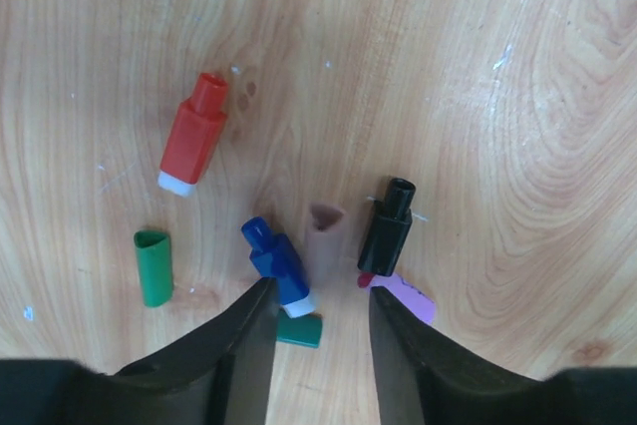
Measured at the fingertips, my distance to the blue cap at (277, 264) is 2 cm.
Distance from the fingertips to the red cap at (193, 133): 7 cm.
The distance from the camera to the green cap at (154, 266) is 16 cm.
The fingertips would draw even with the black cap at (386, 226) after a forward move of 1 cm.
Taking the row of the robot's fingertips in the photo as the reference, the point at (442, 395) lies below it.
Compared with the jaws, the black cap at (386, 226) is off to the right.
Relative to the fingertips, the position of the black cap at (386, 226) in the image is higher.
